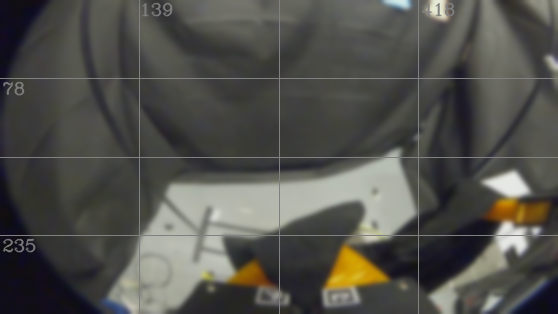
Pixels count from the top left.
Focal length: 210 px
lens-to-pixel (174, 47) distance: 628 millimetres
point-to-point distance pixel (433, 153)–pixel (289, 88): 981 millimetres
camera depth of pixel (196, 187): 1076 millimetres
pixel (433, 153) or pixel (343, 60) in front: Pixel (343, 60)
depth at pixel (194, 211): 990 millimetres
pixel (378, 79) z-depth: 785 millimetres
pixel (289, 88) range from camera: 822 millimetres
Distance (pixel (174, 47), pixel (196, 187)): 801 millimetres
